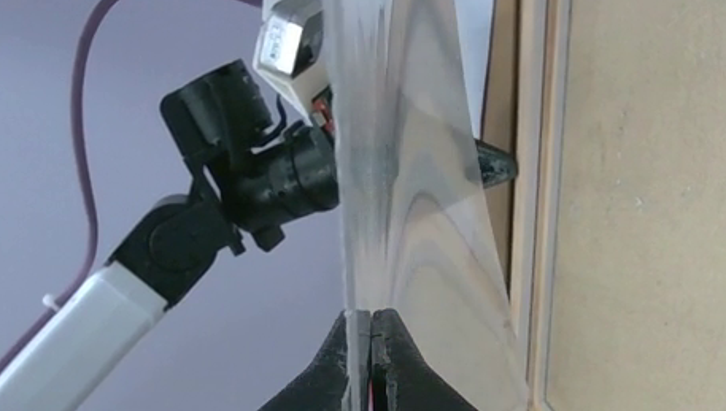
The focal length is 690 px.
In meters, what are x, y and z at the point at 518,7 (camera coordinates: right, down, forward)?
(0.104, -0.131, 0.465)

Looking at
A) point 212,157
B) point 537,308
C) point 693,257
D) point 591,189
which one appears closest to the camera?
point 693,257

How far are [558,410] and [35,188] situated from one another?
2.052 feet

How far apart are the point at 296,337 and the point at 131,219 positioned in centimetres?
24.1

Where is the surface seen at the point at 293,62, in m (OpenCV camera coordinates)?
(-0.041, -0.085, 0.420)

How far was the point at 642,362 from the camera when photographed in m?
0.351

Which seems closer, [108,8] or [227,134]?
[227,134]

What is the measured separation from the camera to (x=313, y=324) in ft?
2.787

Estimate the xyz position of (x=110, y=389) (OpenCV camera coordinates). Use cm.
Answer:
(-29.9, 21.9, 80.8)

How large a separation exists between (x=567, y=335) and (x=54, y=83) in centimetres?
63.7

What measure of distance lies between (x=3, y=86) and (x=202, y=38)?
0.737 feet

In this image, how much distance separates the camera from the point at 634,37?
1.117 feet

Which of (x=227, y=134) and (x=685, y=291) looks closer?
(x=685, y=291)

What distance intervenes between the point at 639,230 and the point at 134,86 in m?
0.627

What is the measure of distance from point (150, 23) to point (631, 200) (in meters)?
0.627

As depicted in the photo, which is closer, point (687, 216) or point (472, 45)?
point (687, 216)

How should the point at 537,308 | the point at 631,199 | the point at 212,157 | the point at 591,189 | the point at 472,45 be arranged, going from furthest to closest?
the point at 472,45 → the point at 212,157 → the point at 537,308 → the point at 591,189 → the point at 631,199

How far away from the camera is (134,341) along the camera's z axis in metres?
0.490

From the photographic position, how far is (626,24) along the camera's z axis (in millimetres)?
346

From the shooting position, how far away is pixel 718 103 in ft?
0.940

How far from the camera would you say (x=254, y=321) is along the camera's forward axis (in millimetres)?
837

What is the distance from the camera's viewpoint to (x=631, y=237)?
355 mm

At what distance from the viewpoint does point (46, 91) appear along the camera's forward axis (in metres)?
0.789
